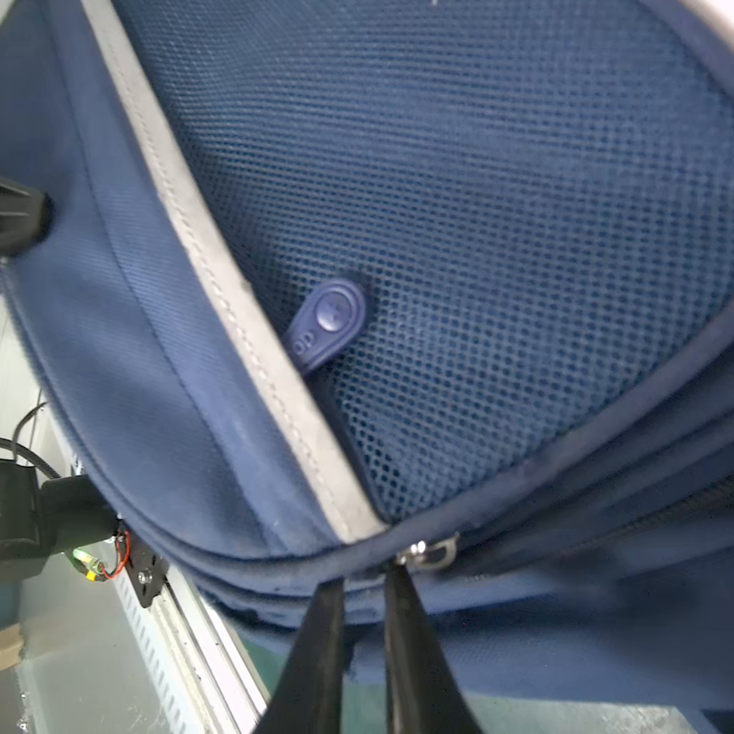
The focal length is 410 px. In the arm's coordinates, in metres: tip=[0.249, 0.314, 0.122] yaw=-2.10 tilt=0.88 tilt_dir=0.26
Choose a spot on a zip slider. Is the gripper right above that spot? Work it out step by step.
Zip slider: at (432, 549)
Spot straight below the gripper: (352, 591)
Error right in the picture ≈ 0.019 m
Error up in the picture ≈ 0.012 m
Picture right, in the arm's axes = (cos(yaw), sin(yaw)) = (cos(-2.10), sin(-2.10)) = (-0.505, -0.863)
Picture up, in the arm's axes = (-sin(yaw), cos(yaw)) = (0.863, -0.505)
Move = error right × picture right + error up × picture up = 0.019 × (-0.505, -0.863) + 0.012 × (0.863, -0.505) = (0.001, -0.022) m
New position = tip + move = (0.249, 0.314) + (0.001, -0.022) = (0.250, 0.292) m
Distance to move = √(0.001² + (-0.022)²) = 0.022 m
Lined up (within 0.02 m)? 0.022 ≥ 0.02, so no
